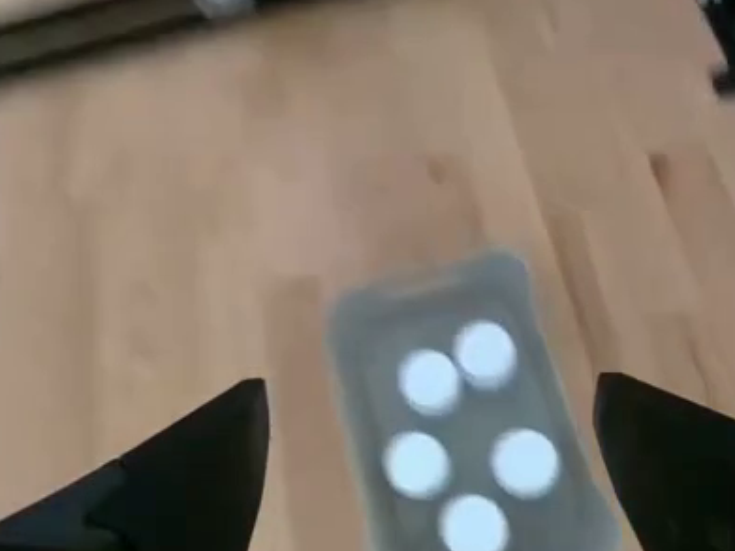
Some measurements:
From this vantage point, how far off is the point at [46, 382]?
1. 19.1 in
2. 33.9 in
1.
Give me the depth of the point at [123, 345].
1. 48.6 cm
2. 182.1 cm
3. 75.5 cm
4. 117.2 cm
1.
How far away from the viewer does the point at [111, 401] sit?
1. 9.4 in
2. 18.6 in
2.
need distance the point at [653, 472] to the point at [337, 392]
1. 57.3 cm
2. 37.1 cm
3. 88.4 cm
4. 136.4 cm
2.
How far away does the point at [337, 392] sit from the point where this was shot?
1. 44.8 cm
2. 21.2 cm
1.
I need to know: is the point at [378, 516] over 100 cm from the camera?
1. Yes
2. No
2.
